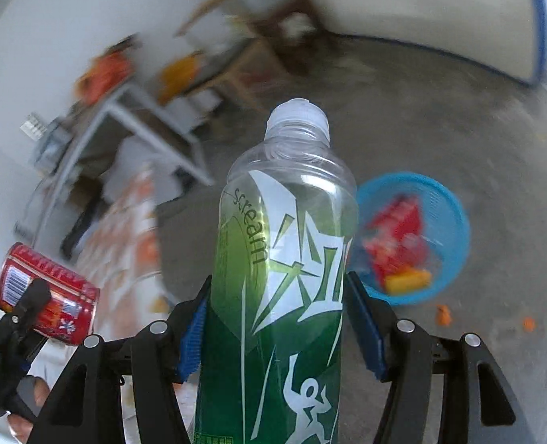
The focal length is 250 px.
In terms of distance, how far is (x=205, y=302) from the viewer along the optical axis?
0.314 feet

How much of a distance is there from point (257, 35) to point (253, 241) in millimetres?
1331

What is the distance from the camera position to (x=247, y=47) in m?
0.944

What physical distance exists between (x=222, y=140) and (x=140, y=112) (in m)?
0.766

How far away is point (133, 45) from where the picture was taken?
1412mm

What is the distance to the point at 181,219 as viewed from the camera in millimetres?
1329

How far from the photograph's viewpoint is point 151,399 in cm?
4.4

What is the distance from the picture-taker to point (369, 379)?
47.1 cm

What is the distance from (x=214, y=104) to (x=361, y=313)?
1.944 m

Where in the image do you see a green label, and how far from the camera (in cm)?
(283, 274), 8.2 cm

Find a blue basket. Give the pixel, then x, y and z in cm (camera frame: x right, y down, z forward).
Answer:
[448,234], at (30.2, 2.3, 34.7)

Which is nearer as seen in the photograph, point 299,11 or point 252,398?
point 252,398

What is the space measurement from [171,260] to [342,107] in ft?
3.679

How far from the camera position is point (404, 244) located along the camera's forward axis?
0.404 meters

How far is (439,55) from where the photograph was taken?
2.454ft

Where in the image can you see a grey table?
(135,114)

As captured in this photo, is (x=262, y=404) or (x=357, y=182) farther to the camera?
(x=357, y=182)

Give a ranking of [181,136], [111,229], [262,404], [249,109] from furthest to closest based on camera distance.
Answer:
[181,136] → [249,109] → [111,229] → [262,404]

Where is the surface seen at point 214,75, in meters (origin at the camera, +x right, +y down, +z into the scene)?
(-0.280, -0.675, 0.971)

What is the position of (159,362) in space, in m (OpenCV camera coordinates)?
(-0.034, 0.042, 0.059)
